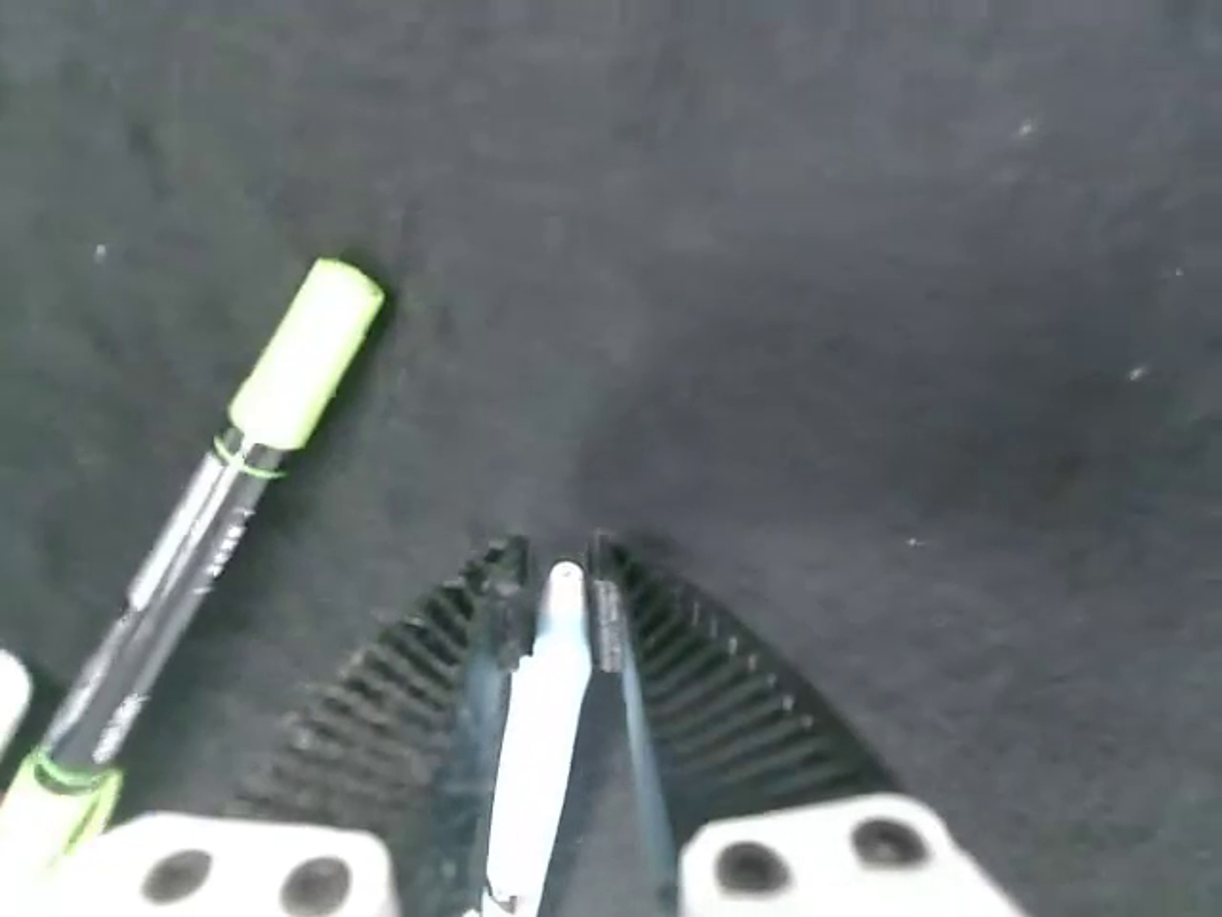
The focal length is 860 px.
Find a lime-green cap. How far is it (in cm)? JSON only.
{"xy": [277, 405], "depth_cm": 12.1}
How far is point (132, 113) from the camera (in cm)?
11.0
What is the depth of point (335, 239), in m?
0.117
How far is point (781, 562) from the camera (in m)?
0.138
